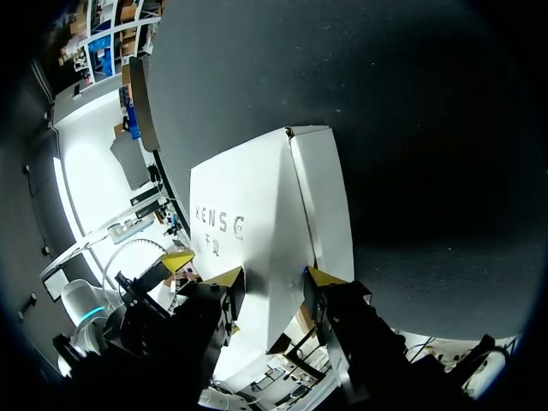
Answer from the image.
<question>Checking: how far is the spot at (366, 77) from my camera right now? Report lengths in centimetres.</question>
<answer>About 7.1 centimetres.</answer>
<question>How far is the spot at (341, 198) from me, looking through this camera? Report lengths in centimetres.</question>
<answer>Its depth is about 11.2 centimetres.</answer>
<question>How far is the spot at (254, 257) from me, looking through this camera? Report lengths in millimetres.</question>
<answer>It's 103 millimetres away.</answer>
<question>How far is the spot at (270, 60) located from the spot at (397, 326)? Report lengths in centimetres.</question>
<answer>roughly 27.1 centimetres</answer>
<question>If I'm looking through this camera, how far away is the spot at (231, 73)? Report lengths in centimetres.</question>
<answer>Looks like 14.2 centimetres.</answer>
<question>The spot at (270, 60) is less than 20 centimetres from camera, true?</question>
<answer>yes</answer>
